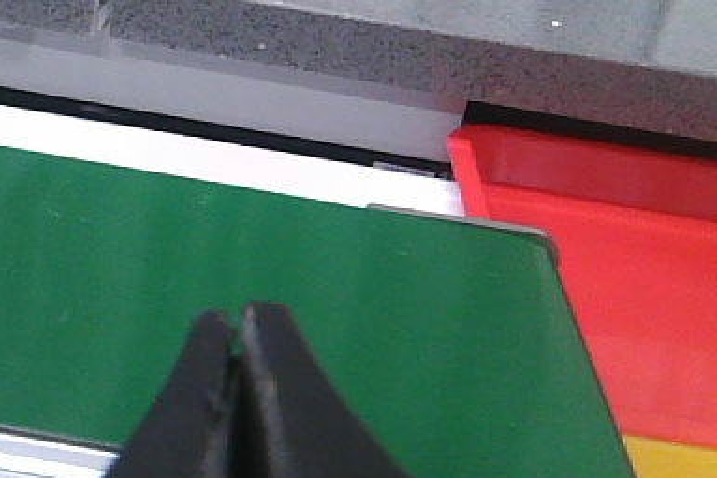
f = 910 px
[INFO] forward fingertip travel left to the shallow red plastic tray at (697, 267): 33 centimetres
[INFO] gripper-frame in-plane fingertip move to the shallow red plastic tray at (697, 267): right 25 centimetres, down 17 centimetres
